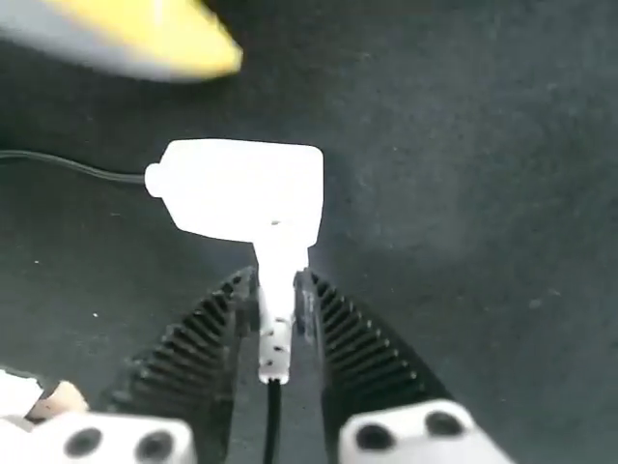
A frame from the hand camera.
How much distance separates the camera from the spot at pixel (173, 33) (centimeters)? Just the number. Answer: 10.7
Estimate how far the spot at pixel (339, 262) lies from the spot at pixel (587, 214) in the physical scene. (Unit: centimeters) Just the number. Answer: 9.1
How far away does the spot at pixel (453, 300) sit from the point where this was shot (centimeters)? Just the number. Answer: 17.9
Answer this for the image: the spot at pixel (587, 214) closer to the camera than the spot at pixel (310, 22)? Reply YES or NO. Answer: NO
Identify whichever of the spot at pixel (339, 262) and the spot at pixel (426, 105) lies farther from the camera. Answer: spot at pixel (339, 262)
